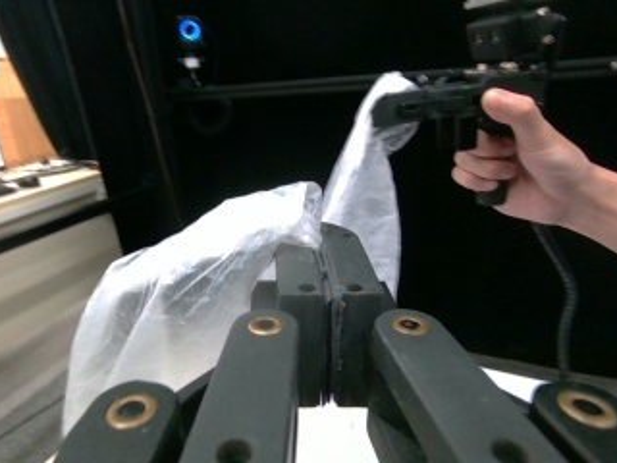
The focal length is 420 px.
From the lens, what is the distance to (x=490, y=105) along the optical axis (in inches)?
12.36

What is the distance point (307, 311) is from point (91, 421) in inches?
1.65

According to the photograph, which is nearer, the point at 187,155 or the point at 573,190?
the point at 573,190

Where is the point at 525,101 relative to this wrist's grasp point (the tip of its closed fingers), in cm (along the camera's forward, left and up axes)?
(20.0, -15.5, 10.1)

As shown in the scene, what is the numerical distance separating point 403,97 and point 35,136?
2282 millimetres

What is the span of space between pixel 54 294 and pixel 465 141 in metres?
1.671

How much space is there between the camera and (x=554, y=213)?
14.71 inches

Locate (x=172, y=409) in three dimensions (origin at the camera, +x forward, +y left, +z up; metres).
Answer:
(0.055, 0.018, -0.024)

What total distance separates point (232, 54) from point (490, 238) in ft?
3.281

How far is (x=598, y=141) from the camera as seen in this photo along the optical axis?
1102 millimetres

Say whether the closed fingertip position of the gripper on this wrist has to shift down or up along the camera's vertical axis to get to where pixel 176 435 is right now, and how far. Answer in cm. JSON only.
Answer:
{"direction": "down", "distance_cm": 2.0}

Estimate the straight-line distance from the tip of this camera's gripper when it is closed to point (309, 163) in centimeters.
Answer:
129.6

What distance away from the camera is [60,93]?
188.9 centimetres

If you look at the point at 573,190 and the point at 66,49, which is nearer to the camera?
the point at 573,190

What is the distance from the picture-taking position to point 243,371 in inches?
2.35

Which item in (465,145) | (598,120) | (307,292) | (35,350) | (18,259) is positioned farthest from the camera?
(35,350)

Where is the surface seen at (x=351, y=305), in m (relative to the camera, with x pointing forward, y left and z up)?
(0.081, -0.008, -0.014)

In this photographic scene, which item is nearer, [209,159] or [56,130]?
[209,159]

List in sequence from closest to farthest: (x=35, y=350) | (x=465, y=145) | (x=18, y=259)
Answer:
(x=465, y=145), (x=18, y=259), (x=35, y=350)

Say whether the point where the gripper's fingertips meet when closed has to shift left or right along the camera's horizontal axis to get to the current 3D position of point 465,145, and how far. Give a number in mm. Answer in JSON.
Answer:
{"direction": "right", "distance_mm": 124}

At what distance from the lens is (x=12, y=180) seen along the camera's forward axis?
1572mm

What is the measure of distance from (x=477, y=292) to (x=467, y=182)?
3.481ft

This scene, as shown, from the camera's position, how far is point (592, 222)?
0.369 meters

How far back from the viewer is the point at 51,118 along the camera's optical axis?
1929mm

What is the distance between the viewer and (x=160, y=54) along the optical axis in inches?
54.21

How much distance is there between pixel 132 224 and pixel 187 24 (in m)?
0.689

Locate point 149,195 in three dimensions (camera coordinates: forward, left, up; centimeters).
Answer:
(147.0, 57.6, 12.9)
